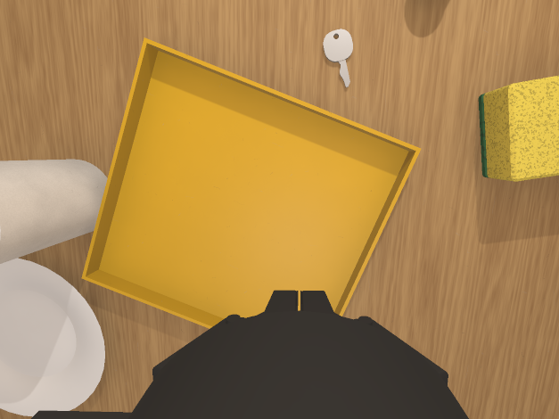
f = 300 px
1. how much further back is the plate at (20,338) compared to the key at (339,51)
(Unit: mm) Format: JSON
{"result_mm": 81}
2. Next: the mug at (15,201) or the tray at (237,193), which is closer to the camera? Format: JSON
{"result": "mug"}
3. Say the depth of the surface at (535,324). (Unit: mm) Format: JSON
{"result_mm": 245}
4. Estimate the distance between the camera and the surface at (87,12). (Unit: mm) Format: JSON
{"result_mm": 240}
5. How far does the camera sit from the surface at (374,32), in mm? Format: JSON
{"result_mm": 218}
